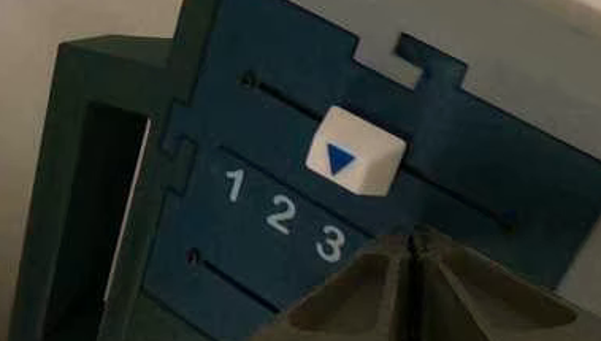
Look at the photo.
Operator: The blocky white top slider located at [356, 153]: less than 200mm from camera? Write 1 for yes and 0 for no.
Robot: 1
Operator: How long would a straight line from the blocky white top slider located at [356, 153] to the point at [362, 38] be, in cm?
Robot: 2.6cm
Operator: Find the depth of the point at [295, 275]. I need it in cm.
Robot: 17.6cm
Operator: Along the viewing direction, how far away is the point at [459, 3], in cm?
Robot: 15.8cm
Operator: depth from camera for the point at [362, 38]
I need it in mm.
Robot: 147mm
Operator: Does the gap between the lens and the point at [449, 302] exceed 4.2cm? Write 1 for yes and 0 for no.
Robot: 1
